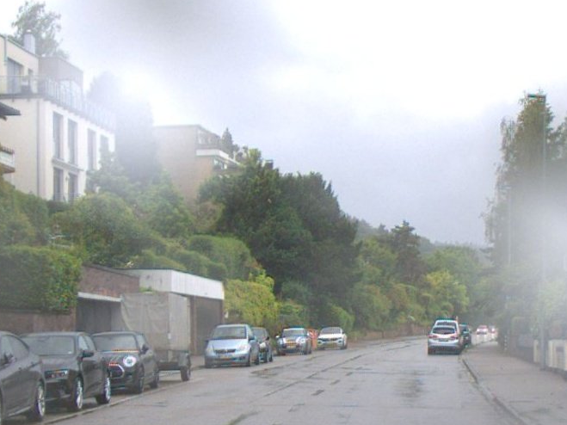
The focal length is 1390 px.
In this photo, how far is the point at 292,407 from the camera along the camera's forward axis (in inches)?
962

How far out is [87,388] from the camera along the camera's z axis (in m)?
26.3

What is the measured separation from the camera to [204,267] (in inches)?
2766

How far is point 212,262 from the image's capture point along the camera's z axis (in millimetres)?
73461

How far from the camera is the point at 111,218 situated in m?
60.2

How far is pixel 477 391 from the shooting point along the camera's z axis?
29.5 meters

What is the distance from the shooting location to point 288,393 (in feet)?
94.8

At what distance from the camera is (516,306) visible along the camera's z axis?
68610mm
